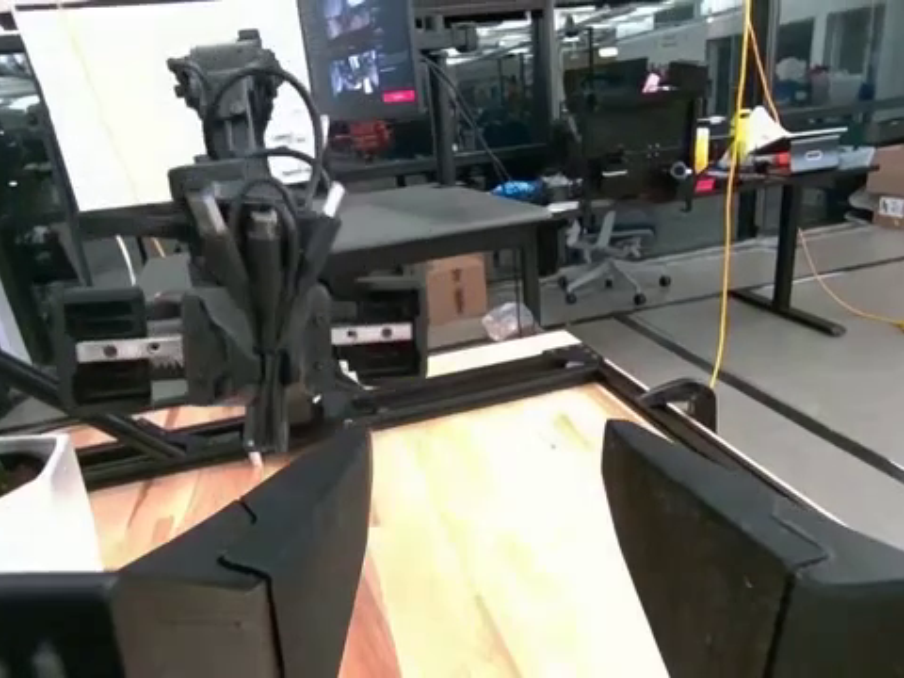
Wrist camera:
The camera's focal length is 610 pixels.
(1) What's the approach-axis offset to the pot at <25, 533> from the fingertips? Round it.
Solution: About 22 cm, forward only.
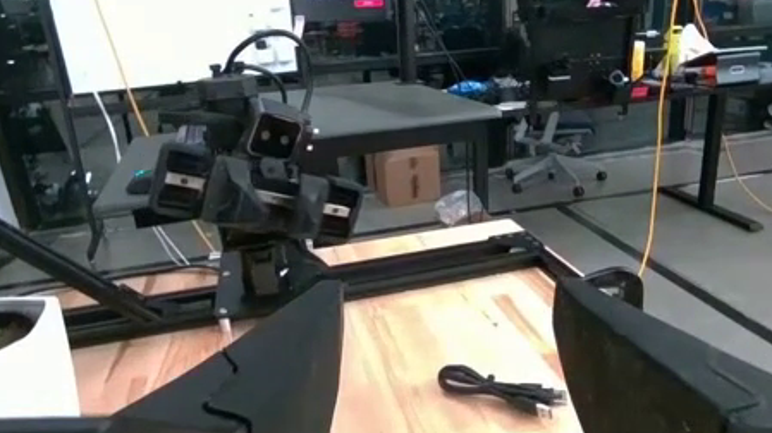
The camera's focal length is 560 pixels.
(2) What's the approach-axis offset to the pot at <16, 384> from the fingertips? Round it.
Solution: About 22 cm, forward only.
